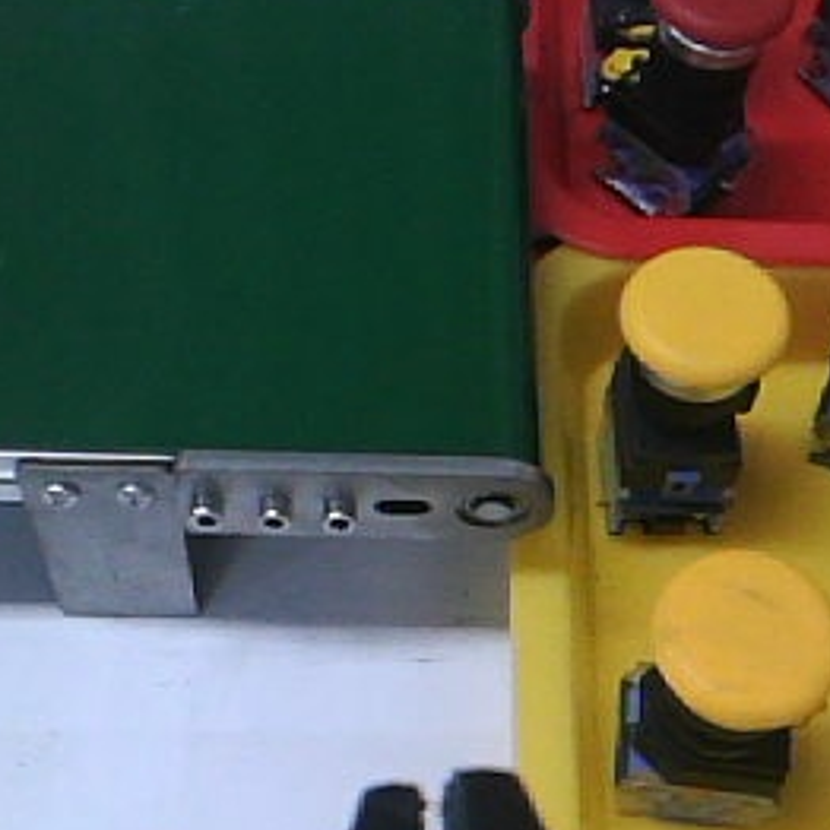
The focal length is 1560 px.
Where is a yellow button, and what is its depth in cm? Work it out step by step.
Pixel: (749, 638)
Endpoints: (747, 552), (747, 730)
Size in the image = 730 - 552 = 178 px
True size: about 3.6 cm
Distance from the camera = focal length * true size / size in the image = 1560 * 3.6 / 178 = 31.6 cm
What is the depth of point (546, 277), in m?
0.407
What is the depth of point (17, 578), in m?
0.387
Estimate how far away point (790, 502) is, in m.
0.406
